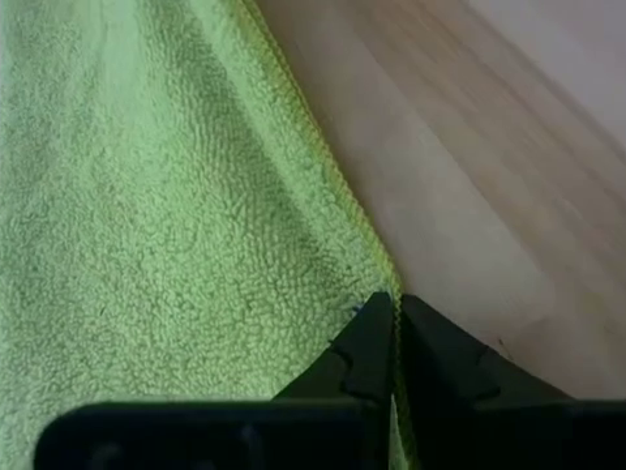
> The spot at <498, 78>: more than 7 centimeters from the lens or not?
Yes
> The spot at <569, 259>: more than 20 centimeters from the lens or not?
No
> The spot at <282, 354>: more than 28 centimeters from the lens or not?
No
> The spot at <479, 124>: more than 20 centimeters from the lens or not?
No
> The spot at <29, 139>: more than 30 centimeters from the lens or not?
No
> The spot at <93, 60>: more than 9 centimeters from the lens or not?
Yes
> How far is the spot at <93, 60> located from the spot at <569, 259>, in cm? Number only.
17.2
